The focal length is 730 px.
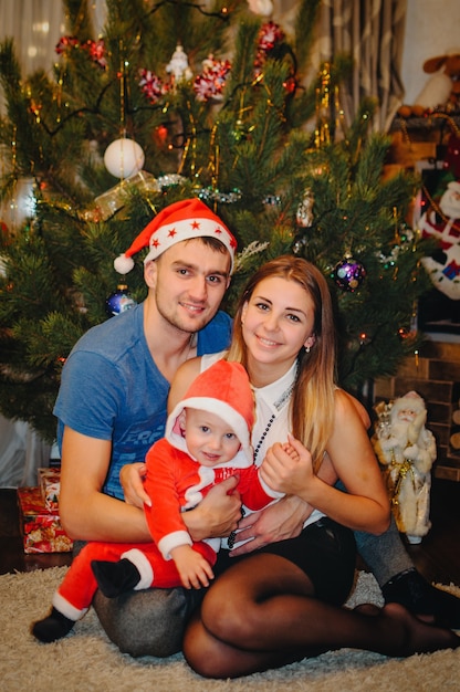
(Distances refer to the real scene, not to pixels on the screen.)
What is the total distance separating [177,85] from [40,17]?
116cm

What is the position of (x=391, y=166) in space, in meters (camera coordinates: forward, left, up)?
(3.64, -0.81, 0.90)

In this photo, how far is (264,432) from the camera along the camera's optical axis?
1.79m

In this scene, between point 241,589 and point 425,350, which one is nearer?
point 241,589

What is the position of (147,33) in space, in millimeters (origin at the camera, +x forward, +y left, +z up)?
(2711, 306, 1159)

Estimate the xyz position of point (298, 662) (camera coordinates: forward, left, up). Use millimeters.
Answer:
(1734, -161, -752)

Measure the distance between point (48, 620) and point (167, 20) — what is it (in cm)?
209

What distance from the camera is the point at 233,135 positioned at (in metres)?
2.38

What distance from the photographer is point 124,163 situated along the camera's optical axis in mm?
2477

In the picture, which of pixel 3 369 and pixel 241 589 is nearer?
pixel 241 589

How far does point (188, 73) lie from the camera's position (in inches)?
103

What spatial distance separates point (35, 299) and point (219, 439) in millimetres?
1016

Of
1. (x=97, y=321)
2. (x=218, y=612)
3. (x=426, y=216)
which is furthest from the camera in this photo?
(x=426, y=216)

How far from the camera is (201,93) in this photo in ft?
8.50

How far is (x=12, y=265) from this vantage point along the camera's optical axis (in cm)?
228

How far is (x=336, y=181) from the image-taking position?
2.38 metres

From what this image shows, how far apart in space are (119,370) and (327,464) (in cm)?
57

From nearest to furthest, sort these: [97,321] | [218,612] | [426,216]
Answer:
[218,612] < [97,321] < [426,216]

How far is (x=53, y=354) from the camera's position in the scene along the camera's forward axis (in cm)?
234

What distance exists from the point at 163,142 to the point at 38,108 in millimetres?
501

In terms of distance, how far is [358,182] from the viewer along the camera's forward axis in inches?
94.7

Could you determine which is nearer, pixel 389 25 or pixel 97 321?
pixel 97 321

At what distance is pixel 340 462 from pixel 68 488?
653 mm
